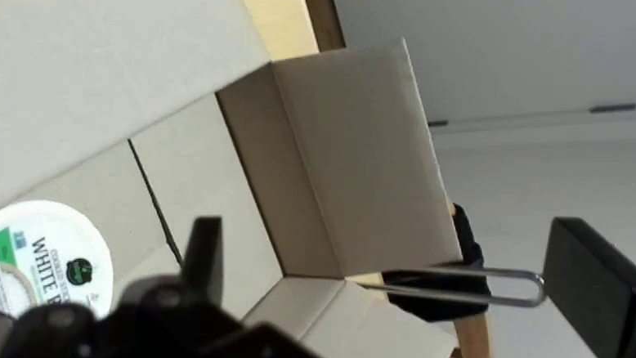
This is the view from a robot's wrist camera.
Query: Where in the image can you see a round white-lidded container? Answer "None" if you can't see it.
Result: (38, 236)
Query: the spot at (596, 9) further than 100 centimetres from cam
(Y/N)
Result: Y
